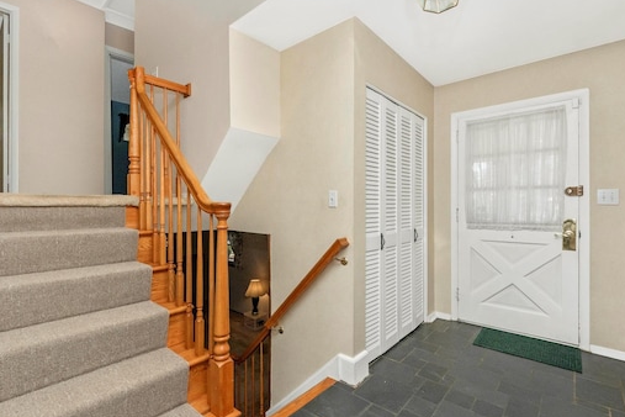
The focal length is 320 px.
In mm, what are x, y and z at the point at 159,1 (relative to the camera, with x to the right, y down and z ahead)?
(-1473, -1984, 3069)

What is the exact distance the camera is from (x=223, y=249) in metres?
1.66

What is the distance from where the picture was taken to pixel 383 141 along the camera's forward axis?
103 inches

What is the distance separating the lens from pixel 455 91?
3375mm

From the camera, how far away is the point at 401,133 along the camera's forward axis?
2.89 m

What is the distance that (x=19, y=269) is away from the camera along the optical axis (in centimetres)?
162

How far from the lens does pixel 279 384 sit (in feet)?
9.27

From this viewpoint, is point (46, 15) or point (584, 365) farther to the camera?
point (46, 15)

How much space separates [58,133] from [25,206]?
6.79 feet

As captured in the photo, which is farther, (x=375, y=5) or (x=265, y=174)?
(x=265, y=174)

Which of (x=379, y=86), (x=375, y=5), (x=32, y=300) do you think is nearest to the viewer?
(x=32, y=300)

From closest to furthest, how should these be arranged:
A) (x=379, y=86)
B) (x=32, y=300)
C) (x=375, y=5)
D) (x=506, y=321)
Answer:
(x=32, y=300), (x=375, y=5), (x=379, y=86), (x=506, y=321)

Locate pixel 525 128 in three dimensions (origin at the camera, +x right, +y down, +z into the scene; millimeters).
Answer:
(1940, -725, 2980)

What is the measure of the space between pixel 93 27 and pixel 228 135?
267 cm

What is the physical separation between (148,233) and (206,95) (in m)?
1.23

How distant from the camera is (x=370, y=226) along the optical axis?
97.6 inches

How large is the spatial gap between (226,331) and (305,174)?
1336 millimetres

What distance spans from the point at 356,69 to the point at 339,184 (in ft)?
2.70

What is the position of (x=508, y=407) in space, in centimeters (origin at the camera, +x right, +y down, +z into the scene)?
(118, 120, 197)

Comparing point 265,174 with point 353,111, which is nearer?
point 353,111

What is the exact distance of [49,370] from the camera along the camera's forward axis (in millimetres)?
1348

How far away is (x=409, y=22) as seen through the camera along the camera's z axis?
2346mm

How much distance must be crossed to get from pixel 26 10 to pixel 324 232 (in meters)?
3.76
